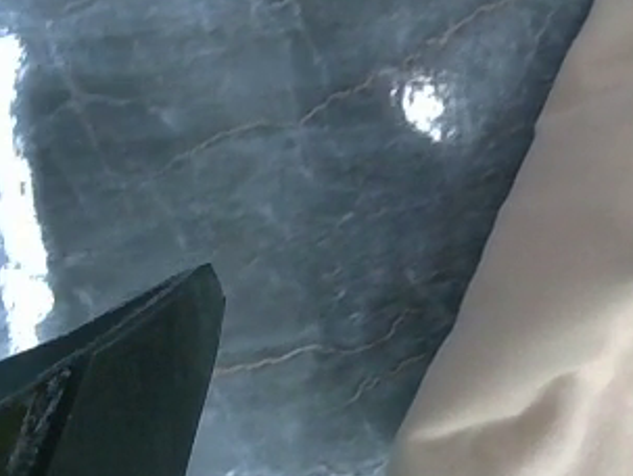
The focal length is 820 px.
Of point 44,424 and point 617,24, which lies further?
point 617,24

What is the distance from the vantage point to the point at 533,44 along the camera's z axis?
0.177 m

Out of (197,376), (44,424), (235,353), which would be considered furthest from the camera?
(235,353)

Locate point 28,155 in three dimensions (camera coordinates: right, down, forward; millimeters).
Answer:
(-55, -16, 169)

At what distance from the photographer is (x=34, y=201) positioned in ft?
0.562

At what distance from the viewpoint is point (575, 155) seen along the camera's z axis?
0.158m

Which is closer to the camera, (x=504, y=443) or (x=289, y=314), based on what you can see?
(x=504, y=443)

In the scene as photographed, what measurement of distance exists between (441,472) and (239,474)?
0.176ft

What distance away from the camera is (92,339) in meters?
0.113

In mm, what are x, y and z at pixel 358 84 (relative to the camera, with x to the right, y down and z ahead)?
(9, -33, 174)

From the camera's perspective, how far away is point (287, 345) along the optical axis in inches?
7.34

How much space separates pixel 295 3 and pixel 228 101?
24 mm

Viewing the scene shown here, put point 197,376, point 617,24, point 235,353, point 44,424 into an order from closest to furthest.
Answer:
point 44,424, point 197,376, point 617,24, point 235,353

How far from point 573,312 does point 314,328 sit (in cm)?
6.0

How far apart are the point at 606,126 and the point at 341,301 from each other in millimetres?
70

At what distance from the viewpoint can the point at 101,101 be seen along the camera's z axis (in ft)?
0.551

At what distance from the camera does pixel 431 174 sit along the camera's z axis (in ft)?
0.595

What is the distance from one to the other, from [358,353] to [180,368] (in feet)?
0.204

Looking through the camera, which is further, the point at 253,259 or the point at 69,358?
the point at 253,259

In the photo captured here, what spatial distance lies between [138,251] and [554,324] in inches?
3.37

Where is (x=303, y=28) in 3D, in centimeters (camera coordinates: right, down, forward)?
(-0.2, -4.3, 17.0)

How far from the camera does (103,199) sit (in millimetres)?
173

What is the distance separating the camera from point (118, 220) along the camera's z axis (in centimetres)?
17.4
